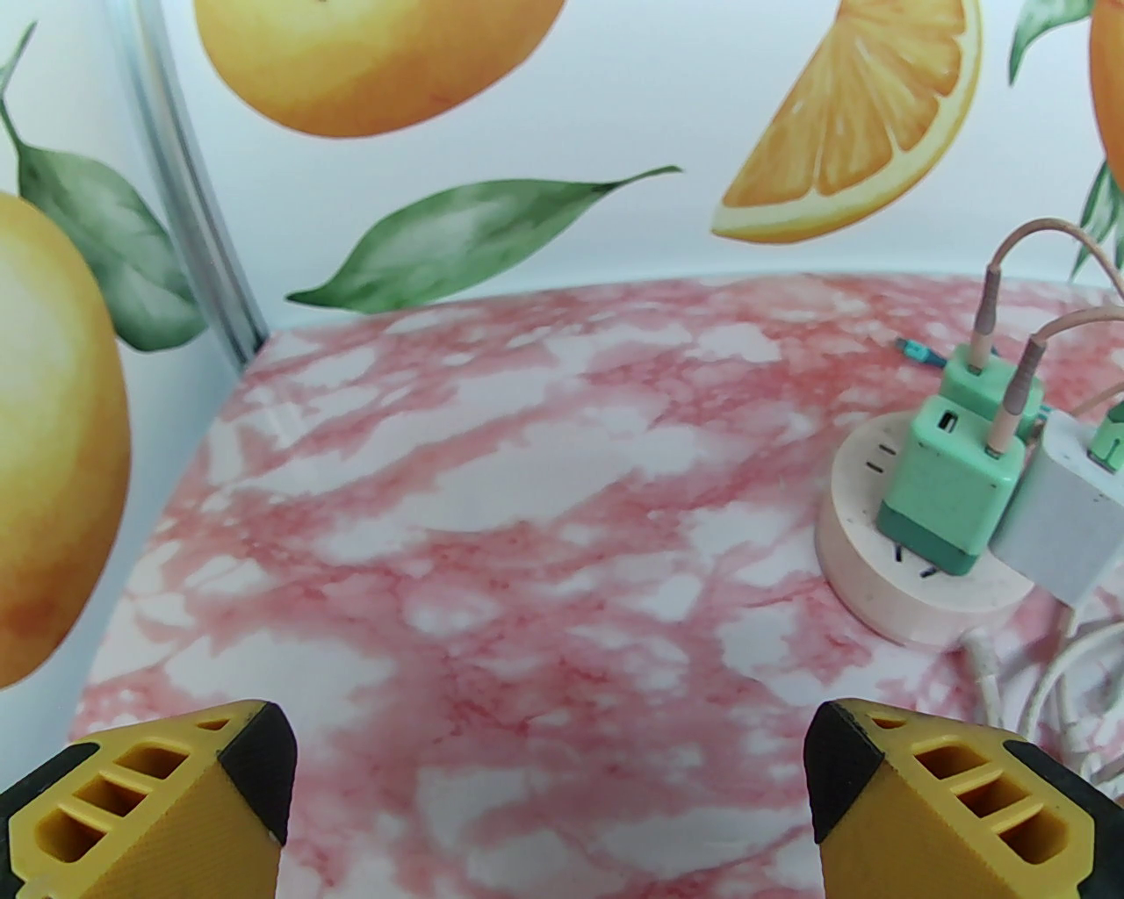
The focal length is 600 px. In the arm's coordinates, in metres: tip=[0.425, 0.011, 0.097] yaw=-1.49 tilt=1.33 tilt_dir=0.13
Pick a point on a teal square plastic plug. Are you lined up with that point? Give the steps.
Teal square plastic plug: at (946, 500)
Where the gripper would land if it went straight down: (571, 830)
Gap right in the image ≈ 0.126 m
Gap up in the image ≈ 0.059 m
Image right, in the arm's axes = (cos(yaw), sin(yaw)) = (cos(-1.49), sin(-1.49)) = (0.081, -0.997)
Image up, in the arm's axes = (-sin(yaw), cos(yaw)) = (0.997, 0.081)
Move = gap right × image right + gap up × image up = 0.126 × (0.081, -0.997) + 0.059 × (0.997, 0.081) = (0.069, -0.121) m
Goal = tip + move = (0.425, 0.011) + (0.069, -0.121) = (0.494, -0.110) m
Distance to move = √(0.069² + (-0.121)²) = 0.139 m
Lined up (within 0.02 m)? 0.139 ≥ 0.02, so no
